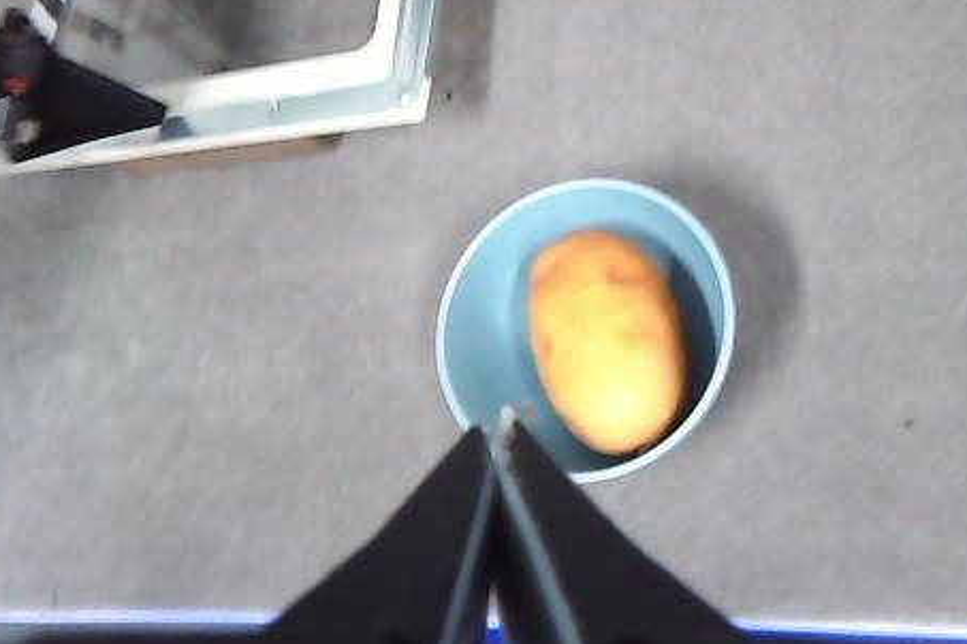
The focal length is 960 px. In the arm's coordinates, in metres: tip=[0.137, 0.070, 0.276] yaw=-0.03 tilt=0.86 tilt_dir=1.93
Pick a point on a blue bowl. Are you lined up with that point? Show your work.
Blue bowl: at (483, 327)
Going straight down, the gripper lands at: (782, 595)
Gap right in the image ≈ -0.107 m
Gap up in the image ≈ 0.107 m
Image right, in the arm's axes = (cos(yaw), sin(yaw)) = (cos(-0.03), sin(-0.03)) = (1.000, -0.030)
Image up, in the arm's axes = (-sin(yaw), cos(yaw)) = (0.030, 1.000)
Move = gap right * image right + gap up * image up = -0.107 * (1.000, -0.030) + 0.107 * (0.030, 1.000) = (-0.104, 0.110) m
Goal = tip + move = (0.137, 0.070) + (-0.104, 0.110) = (0.033, 0.180) m
Length of the move = sqrt((-0.104)^2 + 0.110^2) = 0.151 m
Lined up (within 0.02 m)? 0.151 >= 0.02, so no
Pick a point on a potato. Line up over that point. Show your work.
Potato: at (607, 342)
Going straight down, the gripper lands at: (782, 595)
Gap right in the image ≈ -0.045 m
Gap up in the image ≈ 0.084 m
Image right, in the arm's axes = (cos(yaw), sin(yaw)) = (cos(-0.03), sin(-0.03)) = (1.000, -0.030)
Image up, in the arm's axes = (-sin(yaw), cos(yaw)) = (0.030, 1.000)
Move = gap right * image right + gap up * image up = -0.045 * (1.000, -0.030) + 0.084 * (0.030, 1.000) = (-0.042, 0.085) m
Goal = tip + move = (0.137, 0.070) + (-0.042, 0.085) = (0.095, 0.155) m
Length of the move = sqrt((-0.042)^2 + 0.085^2) = 0.095 m
Lined up before the move (within 0.02 m)? 0.095 >= 0.02, so no
